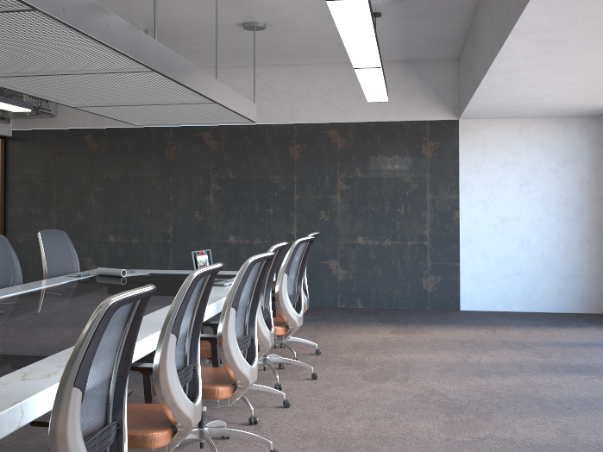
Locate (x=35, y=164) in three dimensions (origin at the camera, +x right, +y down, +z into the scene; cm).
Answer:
(-395, -92, 1115)

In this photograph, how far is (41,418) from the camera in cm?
279

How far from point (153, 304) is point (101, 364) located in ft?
8.68

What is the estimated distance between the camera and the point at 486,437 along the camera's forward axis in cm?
480

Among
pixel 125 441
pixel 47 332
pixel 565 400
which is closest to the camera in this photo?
pixel 125 441

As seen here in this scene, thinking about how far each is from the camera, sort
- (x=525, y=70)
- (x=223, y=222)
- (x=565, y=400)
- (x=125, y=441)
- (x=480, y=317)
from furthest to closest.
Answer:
(x=223, y=222) > (x=480, y=317) > (x=525, y=70) > (x=565, y=400) > (x=125, y=441)

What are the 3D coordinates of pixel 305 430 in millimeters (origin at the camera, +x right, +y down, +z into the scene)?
(24, 1283, 4901)

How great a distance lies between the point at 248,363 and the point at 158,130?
23.6 ft

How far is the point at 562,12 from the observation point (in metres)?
4.51

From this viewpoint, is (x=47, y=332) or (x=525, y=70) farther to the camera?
(x=525, y=70)

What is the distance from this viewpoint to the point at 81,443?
230 centimetres

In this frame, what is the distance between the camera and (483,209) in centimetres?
1029

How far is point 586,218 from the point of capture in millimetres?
10122

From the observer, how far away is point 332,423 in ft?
16.6

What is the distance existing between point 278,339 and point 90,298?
1.56 meters

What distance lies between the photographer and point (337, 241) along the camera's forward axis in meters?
10.6

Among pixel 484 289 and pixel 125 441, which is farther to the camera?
pixel 484 289

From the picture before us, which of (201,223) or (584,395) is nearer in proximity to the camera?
(584,395)

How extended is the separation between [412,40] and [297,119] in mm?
2171

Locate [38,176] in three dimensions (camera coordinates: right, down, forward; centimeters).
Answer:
(-391, -73, 1115)

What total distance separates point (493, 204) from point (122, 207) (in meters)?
5.18

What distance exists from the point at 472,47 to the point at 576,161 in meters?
2.91

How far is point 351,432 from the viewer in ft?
15.9
